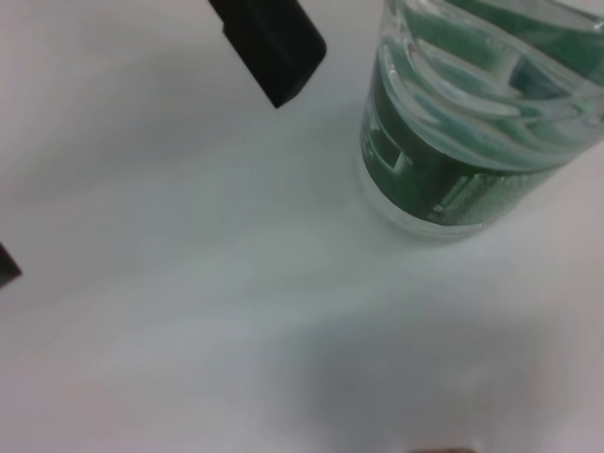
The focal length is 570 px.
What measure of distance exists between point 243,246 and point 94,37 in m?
0.10

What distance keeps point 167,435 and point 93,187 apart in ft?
0.30

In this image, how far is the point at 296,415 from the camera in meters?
0.19

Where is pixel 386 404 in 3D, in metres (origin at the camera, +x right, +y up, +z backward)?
(0.026, -0.060, -0.195)

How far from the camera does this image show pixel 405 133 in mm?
137

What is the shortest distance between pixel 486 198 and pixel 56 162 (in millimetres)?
156

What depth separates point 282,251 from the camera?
207mm

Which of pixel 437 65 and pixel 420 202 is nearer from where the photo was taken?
pixel 437 65

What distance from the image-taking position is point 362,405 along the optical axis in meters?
0.19

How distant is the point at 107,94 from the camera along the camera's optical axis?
22.1cm

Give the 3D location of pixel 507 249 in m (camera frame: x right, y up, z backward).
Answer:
(0.072, -0.008, -0.207)

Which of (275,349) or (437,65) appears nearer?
(437,65)

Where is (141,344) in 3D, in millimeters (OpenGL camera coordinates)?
(-58, -41, -199)

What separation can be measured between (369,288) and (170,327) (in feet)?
0.23

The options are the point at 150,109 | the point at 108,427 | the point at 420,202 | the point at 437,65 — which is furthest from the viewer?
the point at 150,109

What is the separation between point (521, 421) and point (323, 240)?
0.297 feet

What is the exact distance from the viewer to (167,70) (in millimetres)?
223

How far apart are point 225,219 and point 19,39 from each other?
11.0cm

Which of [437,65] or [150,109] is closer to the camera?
[437,65]

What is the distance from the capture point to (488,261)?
0.675 ft

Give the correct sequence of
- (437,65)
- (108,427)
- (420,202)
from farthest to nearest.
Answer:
(108,427) → (420,202) → (437,65)

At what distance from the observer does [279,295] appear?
203 mm

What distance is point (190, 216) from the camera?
21.0 cm
